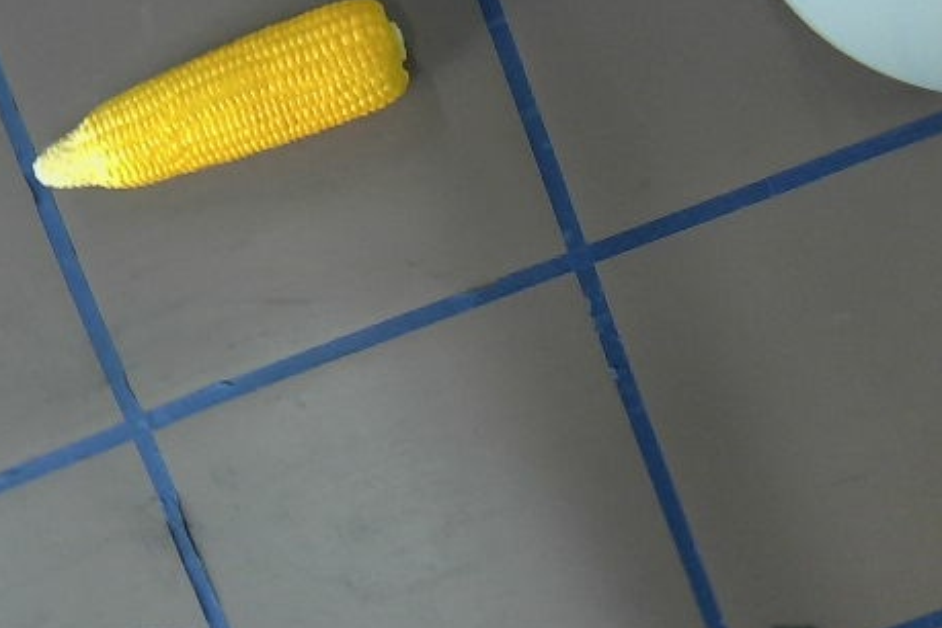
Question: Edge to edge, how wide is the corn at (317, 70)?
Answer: I'd estimate 0.048 m.

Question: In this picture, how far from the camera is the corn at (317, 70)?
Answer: 0.418 m or so.

